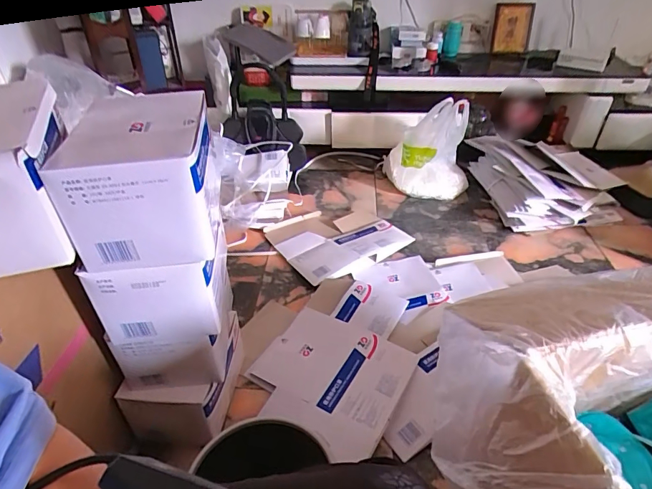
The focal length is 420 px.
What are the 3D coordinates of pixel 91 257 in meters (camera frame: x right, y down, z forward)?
(-0.344, 0.018, 0.613)

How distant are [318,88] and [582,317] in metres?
1.610

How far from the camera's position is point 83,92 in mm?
1577

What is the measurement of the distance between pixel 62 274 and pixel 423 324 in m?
0.892

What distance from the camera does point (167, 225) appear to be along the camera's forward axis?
0.606 metres

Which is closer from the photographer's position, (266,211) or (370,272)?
(370,272)

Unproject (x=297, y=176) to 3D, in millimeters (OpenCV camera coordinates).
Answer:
(-122, -292, 1806)

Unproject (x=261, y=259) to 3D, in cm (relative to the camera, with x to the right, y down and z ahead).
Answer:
(-22.0, 5.2, 142.2)

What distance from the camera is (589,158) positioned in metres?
1.817

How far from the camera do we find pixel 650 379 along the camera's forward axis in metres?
0.566

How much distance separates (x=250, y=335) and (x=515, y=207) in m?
1.035

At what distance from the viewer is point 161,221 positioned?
601mm

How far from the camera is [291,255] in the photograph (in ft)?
4.725

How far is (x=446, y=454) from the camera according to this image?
1.758 feet

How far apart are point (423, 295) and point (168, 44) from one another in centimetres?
143.4

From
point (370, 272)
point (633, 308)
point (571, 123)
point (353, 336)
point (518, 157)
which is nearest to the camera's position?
point (633, 308)

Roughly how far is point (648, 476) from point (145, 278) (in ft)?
2.527

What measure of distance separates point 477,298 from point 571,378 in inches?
7.14

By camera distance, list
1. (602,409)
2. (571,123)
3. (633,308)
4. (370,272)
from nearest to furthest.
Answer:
(633,308) < (602,409) < (370,272) < (571,123)

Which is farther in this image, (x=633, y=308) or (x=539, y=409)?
(x=633, y=308)

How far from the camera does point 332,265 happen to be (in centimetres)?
132.7

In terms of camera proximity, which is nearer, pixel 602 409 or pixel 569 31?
pixel 602 409

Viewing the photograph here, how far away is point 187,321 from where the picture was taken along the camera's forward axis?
2.366 ft
